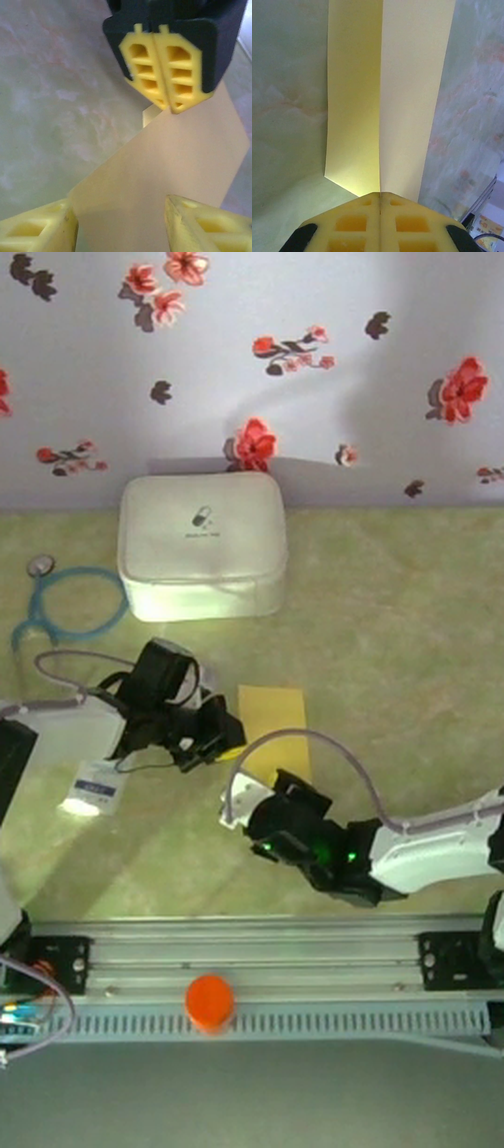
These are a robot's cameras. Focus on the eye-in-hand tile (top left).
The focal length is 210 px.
- Is the yellow sheet at pixel (179,157) less than 4 inches from where the fingers end?
A) No
B) Yes
- B) Yes
